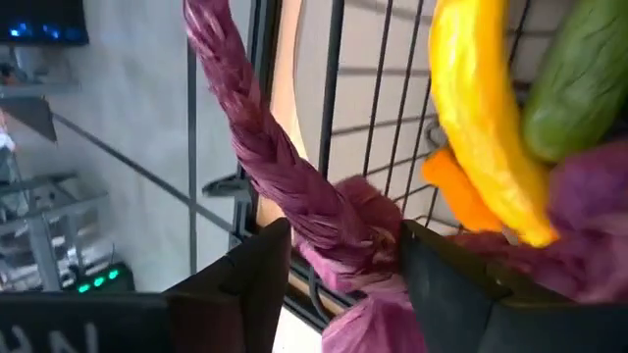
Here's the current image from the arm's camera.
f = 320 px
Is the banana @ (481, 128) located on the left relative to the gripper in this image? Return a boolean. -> false
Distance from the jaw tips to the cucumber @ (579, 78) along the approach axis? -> about 6.4 centimetres
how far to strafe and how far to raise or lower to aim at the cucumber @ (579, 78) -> right by 11.7 centimetres and up by 5.0 centimetres
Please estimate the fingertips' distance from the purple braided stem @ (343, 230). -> about 0.3 centimetres
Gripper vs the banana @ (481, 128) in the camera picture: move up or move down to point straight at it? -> up
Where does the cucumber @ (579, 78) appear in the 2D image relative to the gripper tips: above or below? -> above
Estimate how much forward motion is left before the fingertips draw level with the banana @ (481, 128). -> about 8.5 centimetres
